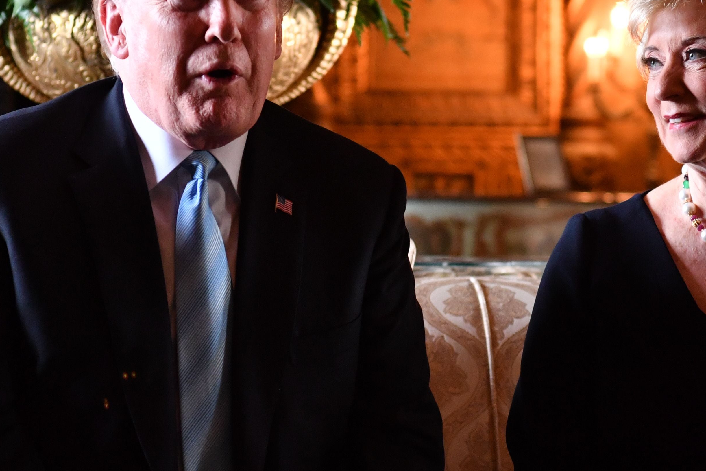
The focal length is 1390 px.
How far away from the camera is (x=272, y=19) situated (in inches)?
71.5

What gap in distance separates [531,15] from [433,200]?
2.78m

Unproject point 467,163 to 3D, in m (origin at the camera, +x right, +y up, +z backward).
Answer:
(0.73, 0.46, -8.86)

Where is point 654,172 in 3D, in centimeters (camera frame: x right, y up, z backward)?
(190, 40, -876)

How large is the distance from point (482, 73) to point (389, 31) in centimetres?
666

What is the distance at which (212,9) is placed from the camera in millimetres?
1737

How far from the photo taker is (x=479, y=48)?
886 cm

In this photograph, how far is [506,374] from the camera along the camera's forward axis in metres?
2.43

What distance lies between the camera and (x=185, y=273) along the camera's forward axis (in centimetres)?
183

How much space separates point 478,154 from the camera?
8864 millimetres

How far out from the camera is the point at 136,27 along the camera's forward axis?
5.84ft

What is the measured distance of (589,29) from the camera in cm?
882

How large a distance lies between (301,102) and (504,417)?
21.0ft

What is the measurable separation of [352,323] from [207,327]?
21cm

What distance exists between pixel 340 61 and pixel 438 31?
0.65 m

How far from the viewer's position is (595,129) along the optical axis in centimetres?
881

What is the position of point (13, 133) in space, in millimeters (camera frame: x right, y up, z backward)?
(-451, 135, -1849)
